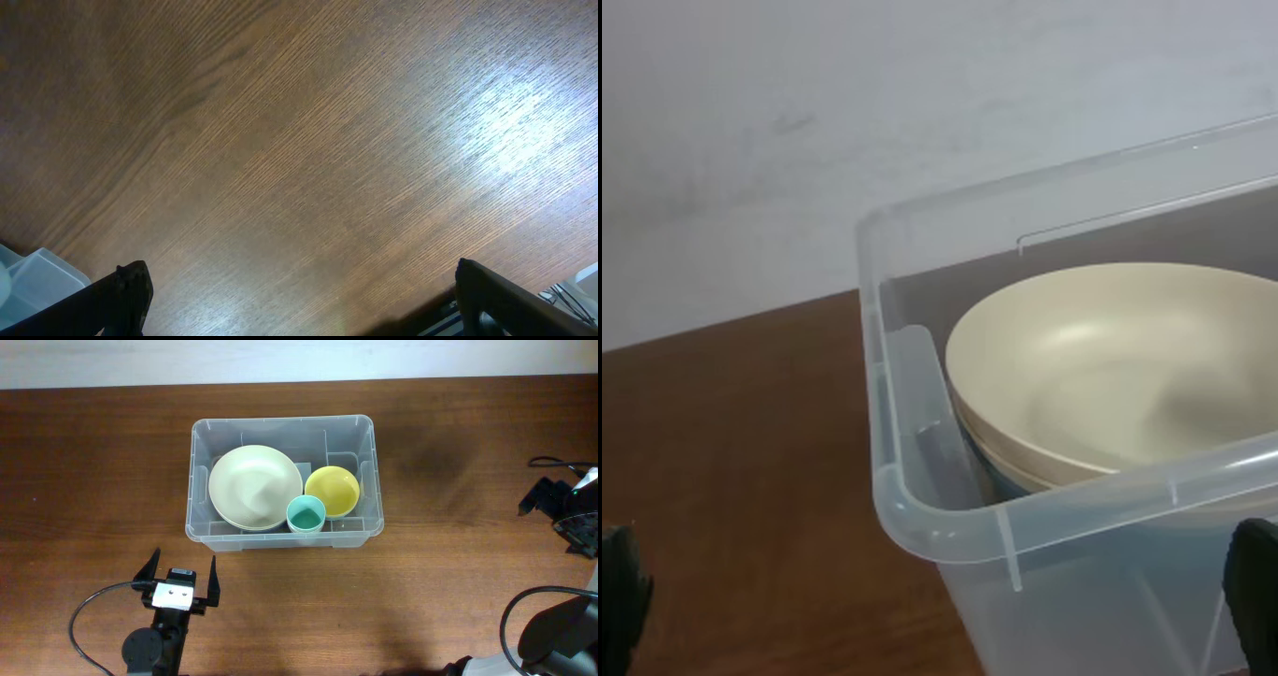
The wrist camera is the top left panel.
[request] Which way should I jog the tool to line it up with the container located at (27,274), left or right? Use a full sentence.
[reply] To grasp the container located at (27,274), the jaws have to slide left.
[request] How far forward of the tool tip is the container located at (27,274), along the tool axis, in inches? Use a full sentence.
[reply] The along-axis distance from the fingertips to the container located at (27,274) works out to 6.3 inches.
